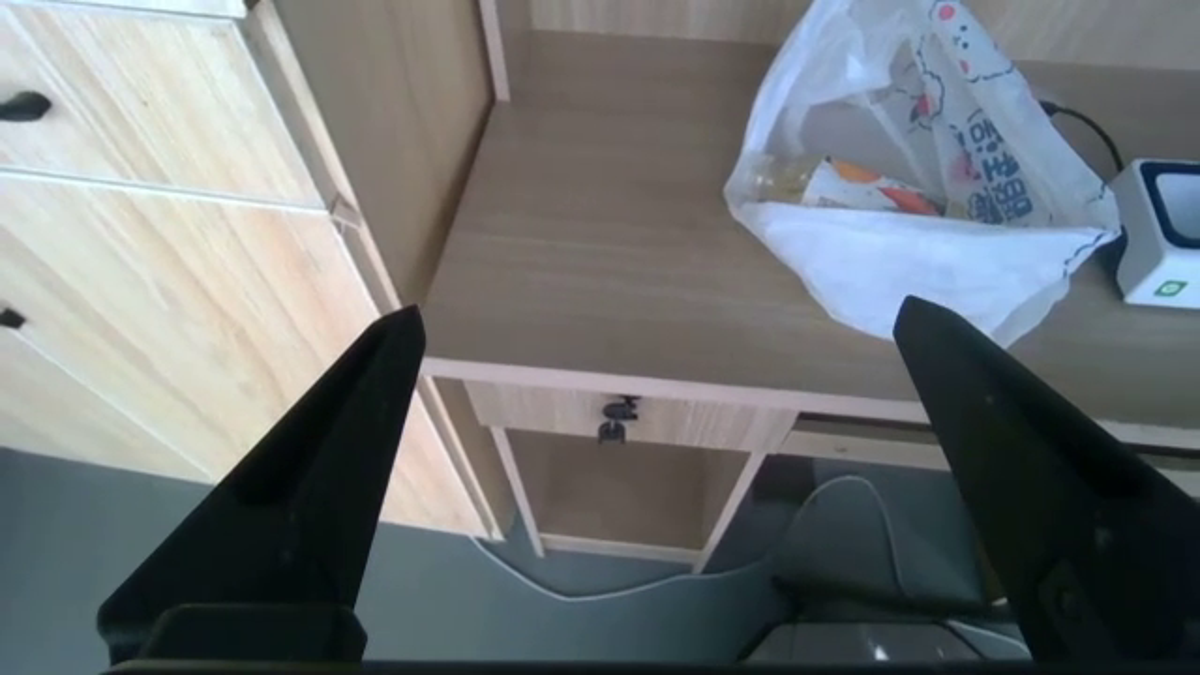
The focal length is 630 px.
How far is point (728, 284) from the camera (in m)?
0.514
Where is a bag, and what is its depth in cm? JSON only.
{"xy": [893, 92], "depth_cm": 57.5}
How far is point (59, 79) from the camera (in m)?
0.358
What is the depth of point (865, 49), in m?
0.562
